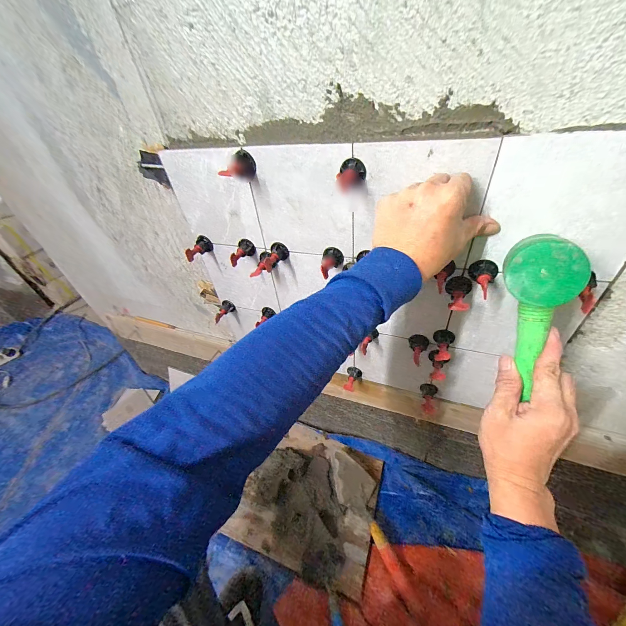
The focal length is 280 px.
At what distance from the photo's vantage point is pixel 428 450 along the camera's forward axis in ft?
2.452

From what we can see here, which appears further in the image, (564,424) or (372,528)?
(372,528)

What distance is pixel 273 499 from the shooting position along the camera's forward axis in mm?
769

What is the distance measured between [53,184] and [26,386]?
1.186 meters

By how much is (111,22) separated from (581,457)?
0.986m

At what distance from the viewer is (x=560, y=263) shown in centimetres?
23.6

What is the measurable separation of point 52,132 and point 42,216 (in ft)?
1.103

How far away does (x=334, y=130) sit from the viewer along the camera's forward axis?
332 mm

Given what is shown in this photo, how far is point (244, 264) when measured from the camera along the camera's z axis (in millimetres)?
510

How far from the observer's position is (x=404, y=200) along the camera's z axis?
276mm

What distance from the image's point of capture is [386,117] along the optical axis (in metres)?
0.306

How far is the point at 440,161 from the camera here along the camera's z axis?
0.299 metres

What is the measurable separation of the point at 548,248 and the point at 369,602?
31.90 inches

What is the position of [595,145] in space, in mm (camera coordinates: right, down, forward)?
(255, -151, 249)

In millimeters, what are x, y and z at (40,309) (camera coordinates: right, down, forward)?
(-1615, -18, 1640)

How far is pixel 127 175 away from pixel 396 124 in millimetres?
477

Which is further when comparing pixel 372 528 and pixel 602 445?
pixel 372 528

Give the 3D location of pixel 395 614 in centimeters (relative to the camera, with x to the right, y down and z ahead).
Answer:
(18.1, 65.9, 60.5)

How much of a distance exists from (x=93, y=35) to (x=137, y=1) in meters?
0.099

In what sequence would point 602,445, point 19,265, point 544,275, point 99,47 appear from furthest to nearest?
point 19,265, point 602,445, point 99,47, point 544,275

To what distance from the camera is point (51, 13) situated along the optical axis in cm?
37.2

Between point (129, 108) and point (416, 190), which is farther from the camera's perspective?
point (129, 108)

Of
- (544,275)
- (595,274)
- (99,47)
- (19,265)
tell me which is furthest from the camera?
(19,265)
